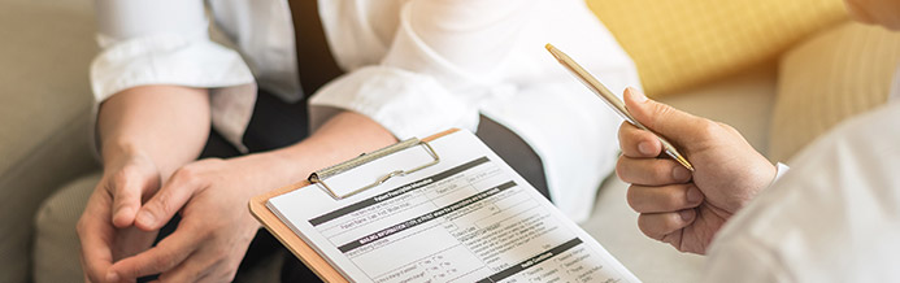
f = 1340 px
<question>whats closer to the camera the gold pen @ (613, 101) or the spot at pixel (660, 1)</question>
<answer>the gold pen @ (613, 101)</answer>
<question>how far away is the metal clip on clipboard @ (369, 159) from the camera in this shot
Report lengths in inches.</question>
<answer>42.2 in</answer>
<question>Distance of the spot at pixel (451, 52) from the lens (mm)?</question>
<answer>1301 mm</answer>
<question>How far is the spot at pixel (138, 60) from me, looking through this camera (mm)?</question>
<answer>1371 mm</answer>
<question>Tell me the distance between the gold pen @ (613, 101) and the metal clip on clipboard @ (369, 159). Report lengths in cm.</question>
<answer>20.0 cm</answer>
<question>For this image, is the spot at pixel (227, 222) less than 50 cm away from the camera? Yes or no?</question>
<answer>no</answer>
